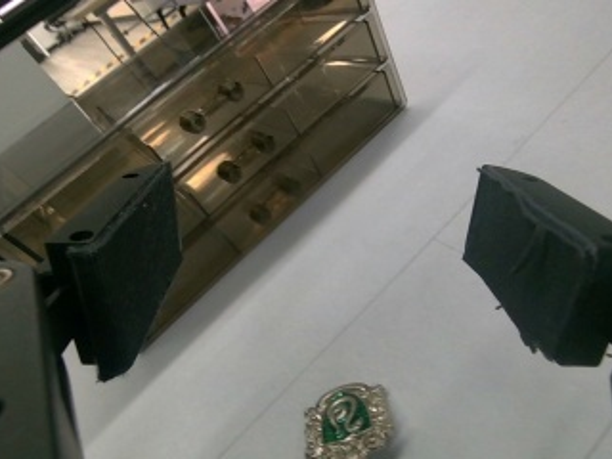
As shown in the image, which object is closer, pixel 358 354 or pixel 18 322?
pixel 18 322

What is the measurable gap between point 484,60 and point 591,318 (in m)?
0.25

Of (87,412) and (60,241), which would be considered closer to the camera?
(60,241)

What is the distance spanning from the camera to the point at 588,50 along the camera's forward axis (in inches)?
9.55

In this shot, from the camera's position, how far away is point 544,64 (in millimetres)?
251

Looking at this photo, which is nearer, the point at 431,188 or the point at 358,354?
the point at 358,354

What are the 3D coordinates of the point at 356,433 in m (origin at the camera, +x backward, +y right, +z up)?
(-0.149, 0.018, -0.073)

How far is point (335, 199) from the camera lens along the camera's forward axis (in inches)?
9.87

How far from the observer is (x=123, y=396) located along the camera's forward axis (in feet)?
0.72

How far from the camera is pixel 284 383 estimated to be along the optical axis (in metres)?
0.18

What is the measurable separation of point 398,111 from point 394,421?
0.645 feet

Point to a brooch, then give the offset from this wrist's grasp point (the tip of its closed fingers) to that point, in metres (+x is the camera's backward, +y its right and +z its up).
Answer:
(347, 419), offset (-0.047, 0.013, -0.076)

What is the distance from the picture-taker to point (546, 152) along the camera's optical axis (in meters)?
0.21

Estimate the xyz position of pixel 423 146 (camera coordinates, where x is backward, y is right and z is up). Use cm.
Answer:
(-24.9, 7.0, 5.0)

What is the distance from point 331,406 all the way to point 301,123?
15.2 cm

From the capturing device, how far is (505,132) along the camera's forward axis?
0.747ft

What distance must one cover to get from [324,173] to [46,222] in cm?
15.3

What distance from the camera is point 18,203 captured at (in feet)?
0.57
